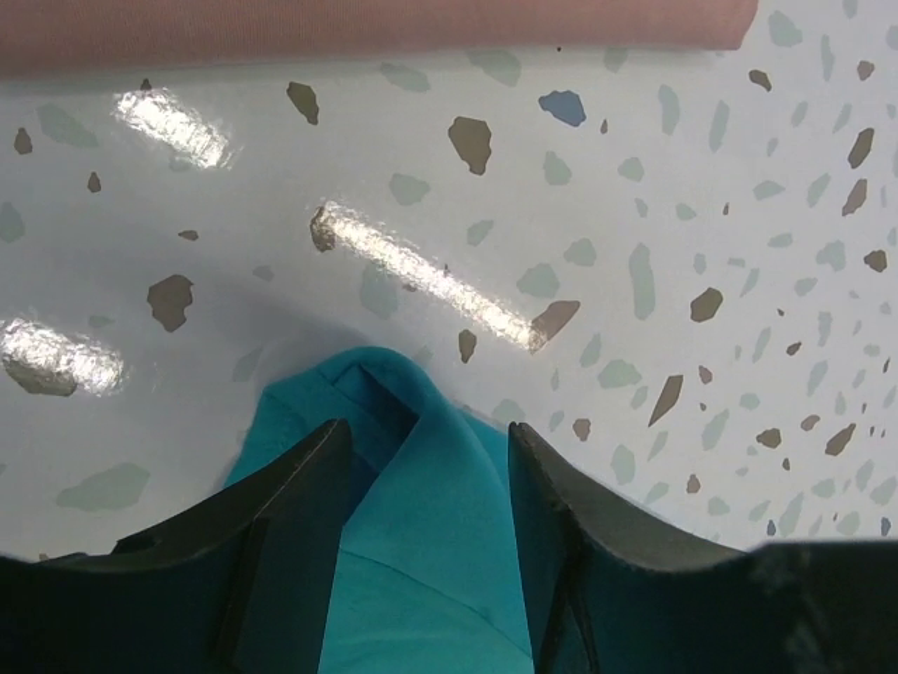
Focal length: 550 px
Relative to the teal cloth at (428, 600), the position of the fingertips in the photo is higher.
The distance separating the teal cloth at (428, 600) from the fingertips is 0.094 m.
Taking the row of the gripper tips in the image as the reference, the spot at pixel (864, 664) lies below it.
